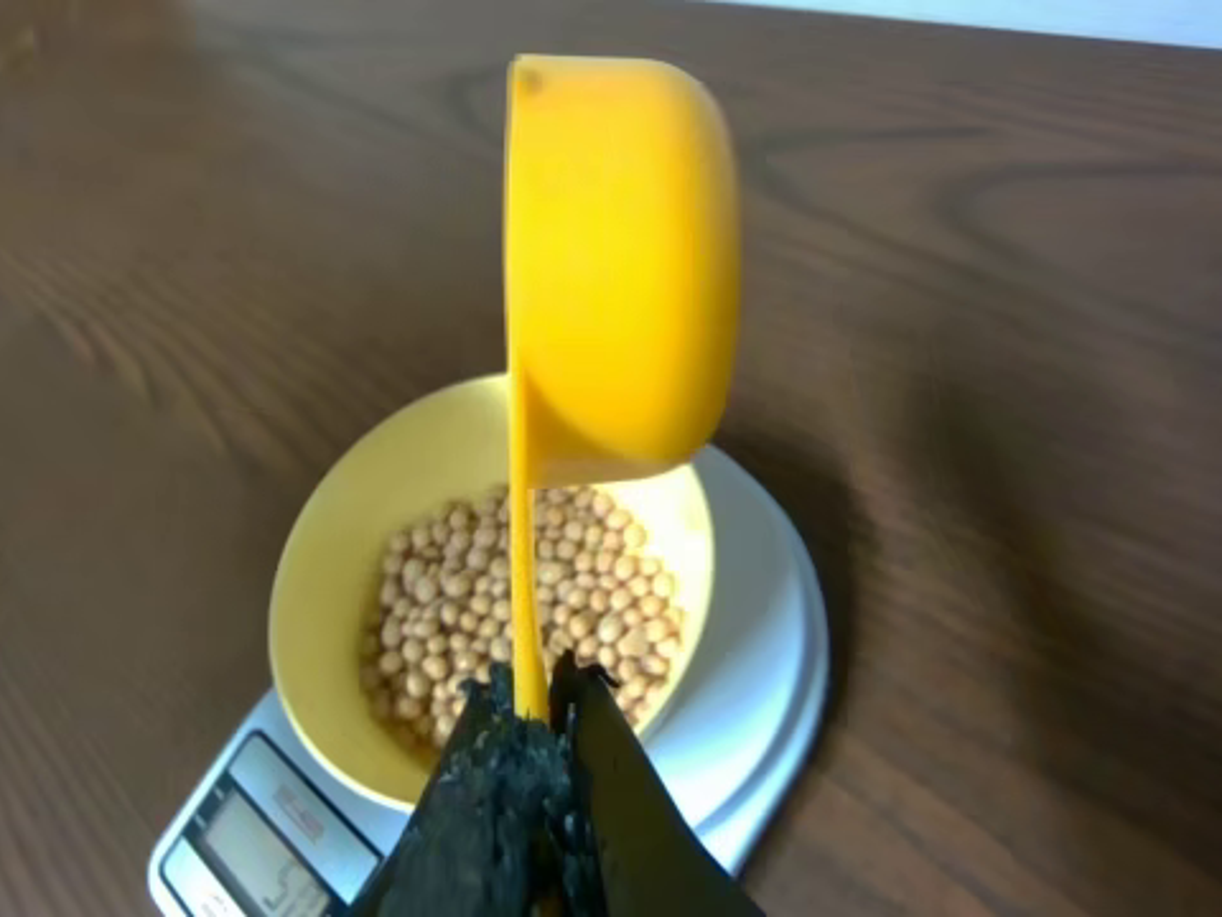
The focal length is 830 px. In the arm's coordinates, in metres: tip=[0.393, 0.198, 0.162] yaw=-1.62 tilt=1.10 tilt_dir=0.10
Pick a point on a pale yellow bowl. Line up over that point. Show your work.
Pale yellow bowl: pixel (428, 459)
Where the gripper would land: below the picture
Offset right in the picture ≈ -0.055 m
Offset up in the picture ≈ 0.120 m
Picture right, in the arm's axes = (cos(yaw), sin(yaw)) = (cos(-1.62), sin(-1.62)) = (-0.049, -0.999)
Picture up, in the arm's axes = (-sin(yaw), cos(yaw)) = (0.999, -0.049)
Move = offset right × picture right + offset up × picture up = -0.055 × (-0.049, -0.999) + 0.120 × (0.999, -0.049) = (0.123, 0.049) m
Target = tip + move = (0.393, 0.198) + (0.123, 0.049) = (0.516, 0.247) m
Distance to move = √(0.123² + 0.049²) = 0.132 m
Lined up already (within 0.02 m)? 0.132 ≥ 0.02, so no
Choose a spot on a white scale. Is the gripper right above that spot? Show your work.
White scale: pixel (276, 841)
Where the gripper would land: below the picture
Offset right in the picture ≈ -0.122 m
Offset up in the picture ≈ 0.028 m
Picture right, in the arm's axes = (cos(yaw), sin(yaw)) = (cos(-1.62), sin(-1.62)) = (-0.049, -0.999)
Picture up, in the arm's axes = (-sin(yaw), cos(yaw)) = (0.999, -0.049)
Move = offset right × picture right + offset up × picture up = -0.122 × (-0.049, -0.999) + 0.028 × (0.999, -0.049) = (0.034, 0.121) m
Target = tip + move = (0.393, 0.198) + (0.034, 0.121) = (0.427, 0.319) m
Distance to move = √(0.034² + 0.121²) = 0.126 m
Lined up (within 0.02 m)? 0.126 ≥ 0.02, so no
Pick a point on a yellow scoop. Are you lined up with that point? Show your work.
Yellow scoop: pixel (619, 177)
Where the gripper would land: below the picture
Offset right in the picture ≈ 0.022 m
Offset up in the picture ≈ 0.059 m
Picture right, in the arm's axes = (cos(yaw), sin(yaw)) = (cos(-1.62), sin(-1.62)) = (-0.049, -0.999)
Picture up, in the arm's axes = (-sin(yaw), cos(yaw)) = (0.999, -0.049)
Move = offset right × picture right + offset up × picture up = 0.022 × (-0.049, -0.999) + 0.059 × (0.999, -0.049) = (0.058, -0.025) m
Target = tip + move = (0.393, 0.198) + (0.058, -0.025) = (0.451, 0.173) m
Distance to move = √(0.058² + (-0.025)²) = 0.063 m
Lined up (within 0.02 m)? 0.063 ≥ 0.02, so no
